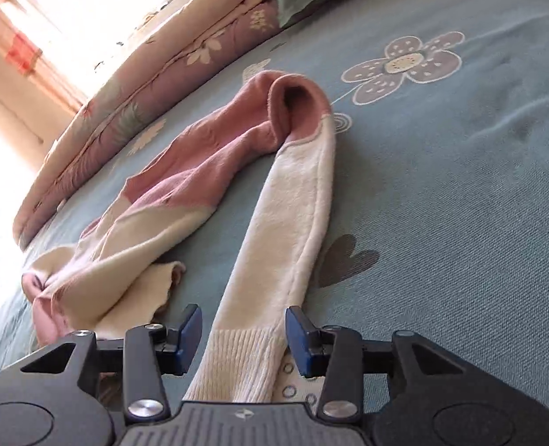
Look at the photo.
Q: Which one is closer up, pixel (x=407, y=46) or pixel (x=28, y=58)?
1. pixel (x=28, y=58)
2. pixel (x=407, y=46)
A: 2
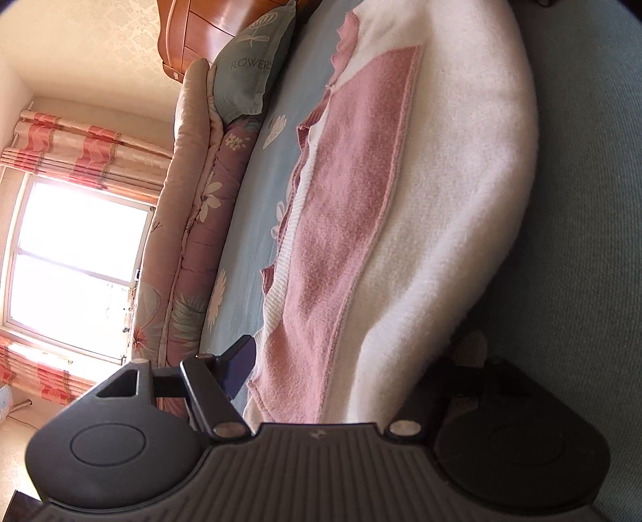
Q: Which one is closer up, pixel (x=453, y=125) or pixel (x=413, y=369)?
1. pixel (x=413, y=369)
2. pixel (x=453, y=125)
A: 1
